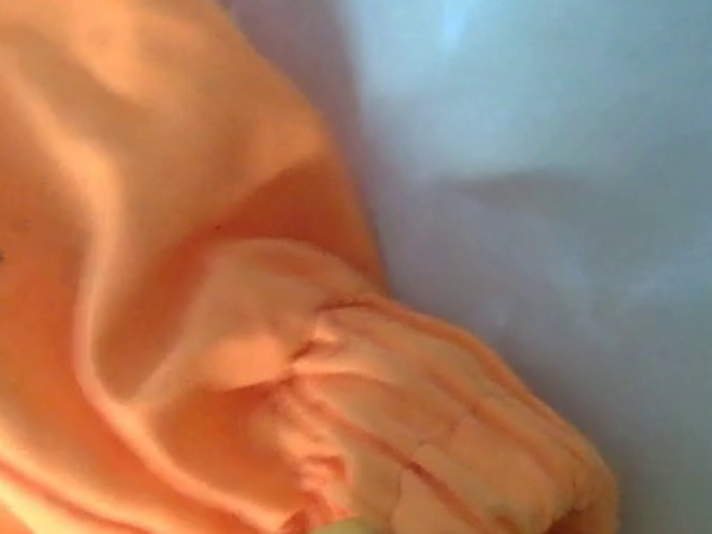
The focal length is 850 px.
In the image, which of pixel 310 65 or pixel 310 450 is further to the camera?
pixel 310 65

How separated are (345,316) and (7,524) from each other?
0.067 metres

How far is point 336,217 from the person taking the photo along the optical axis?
119 millimetres

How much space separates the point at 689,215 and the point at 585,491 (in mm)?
31

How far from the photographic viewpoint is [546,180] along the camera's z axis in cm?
9.8

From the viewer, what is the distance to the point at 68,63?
12.0 cm

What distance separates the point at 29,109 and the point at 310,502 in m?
0.067

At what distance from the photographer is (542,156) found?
9.8 centimetres

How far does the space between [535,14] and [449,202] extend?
1.04 inches

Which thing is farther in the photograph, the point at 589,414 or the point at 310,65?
the point at 310,65

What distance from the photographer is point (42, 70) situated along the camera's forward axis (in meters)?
0.121

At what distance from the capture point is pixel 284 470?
105 mm

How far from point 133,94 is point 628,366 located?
0.073 metres

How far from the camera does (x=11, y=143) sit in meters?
0.122

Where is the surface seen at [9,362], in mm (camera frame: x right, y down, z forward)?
(-46, 13, 118)

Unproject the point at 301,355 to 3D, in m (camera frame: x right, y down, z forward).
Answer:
(-0.006, 0.011, 0.106)

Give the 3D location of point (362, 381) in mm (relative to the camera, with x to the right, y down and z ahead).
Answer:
(1, 13, 99)

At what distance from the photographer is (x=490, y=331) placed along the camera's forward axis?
0.353ft

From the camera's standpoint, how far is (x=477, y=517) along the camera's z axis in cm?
8.2

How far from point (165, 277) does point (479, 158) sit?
0.142ft
